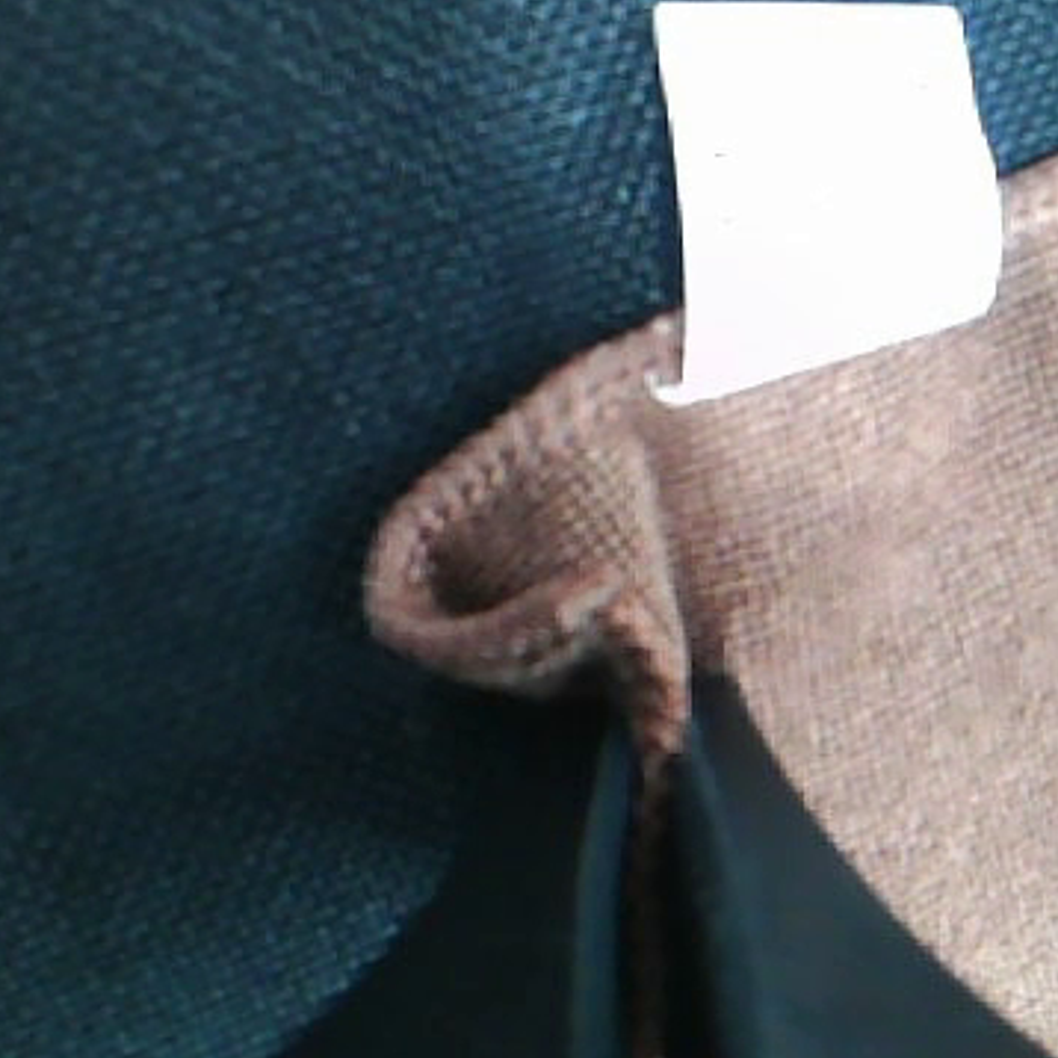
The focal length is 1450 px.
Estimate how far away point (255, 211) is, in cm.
10.4
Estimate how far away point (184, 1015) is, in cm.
11.3
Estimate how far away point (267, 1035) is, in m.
0.115
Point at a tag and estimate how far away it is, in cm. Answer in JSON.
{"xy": [828, 196], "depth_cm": 11.6}
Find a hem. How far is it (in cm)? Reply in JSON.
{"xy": [530, 619], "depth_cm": 10.5}
